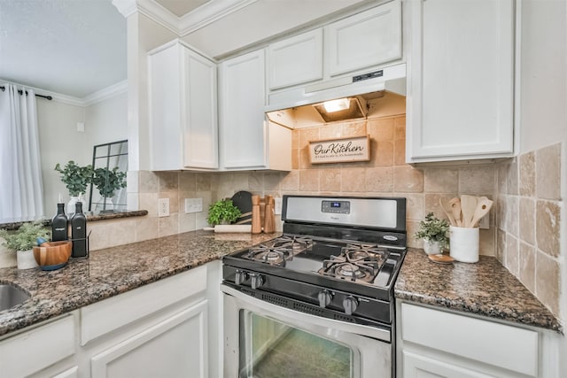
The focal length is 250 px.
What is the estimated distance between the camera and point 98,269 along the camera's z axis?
106 cm

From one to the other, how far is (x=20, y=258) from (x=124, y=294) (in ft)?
1.86

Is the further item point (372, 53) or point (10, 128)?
point (10, 128)

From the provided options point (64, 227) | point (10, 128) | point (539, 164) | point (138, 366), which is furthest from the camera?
point (10, 128)

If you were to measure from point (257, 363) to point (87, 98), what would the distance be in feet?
14.4

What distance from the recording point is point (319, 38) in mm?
1368

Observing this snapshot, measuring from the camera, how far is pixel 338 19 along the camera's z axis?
1335 mm

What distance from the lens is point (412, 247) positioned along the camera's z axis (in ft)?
4.58

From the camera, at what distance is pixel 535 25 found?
0.81 m

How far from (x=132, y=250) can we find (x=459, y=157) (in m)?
1.67

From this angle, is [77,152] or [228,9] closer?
[228,9]

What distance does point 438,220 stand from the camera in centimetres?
125

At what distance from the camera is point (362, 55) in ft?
4.09

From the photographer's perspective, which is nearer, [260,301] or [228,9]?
[260,301]

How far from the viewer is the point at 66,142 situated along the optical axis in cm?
367

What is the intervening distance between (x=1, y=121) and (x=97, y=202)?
1.40 meters

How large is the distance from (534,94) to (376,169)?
0.76 m

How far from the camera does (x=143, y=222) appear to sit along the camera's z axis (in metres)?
1.60

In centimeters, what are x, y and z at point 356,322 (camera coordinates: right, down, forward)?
(26, 48, 89)

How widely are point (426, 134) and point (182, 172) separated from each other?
61.2 inches

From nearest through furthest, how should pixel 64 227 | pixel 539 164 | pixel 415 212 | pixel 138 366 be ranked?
pixel 539 164 < pixel 138 366 < pixel 64 227 < pixel 415 212

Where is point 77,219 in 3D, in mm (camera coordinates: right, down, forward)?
(-1027, 155, 1235)

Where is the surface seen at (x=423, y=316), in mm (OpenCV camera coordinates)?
(460, 421, 817)
